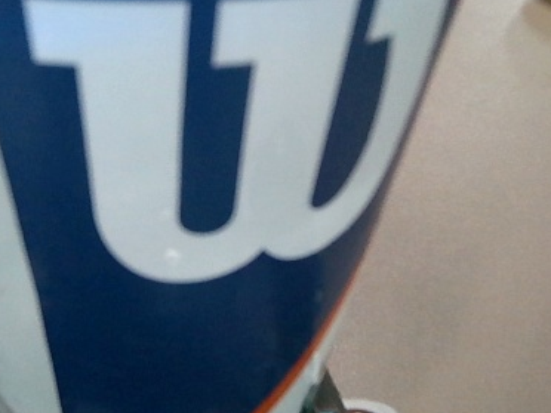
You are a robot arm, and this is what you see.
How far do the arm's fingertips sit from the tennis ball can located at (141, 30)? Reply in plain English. The tennis ball can located at (141, 30) sits 5.2 inches from the gripper's fingertips.
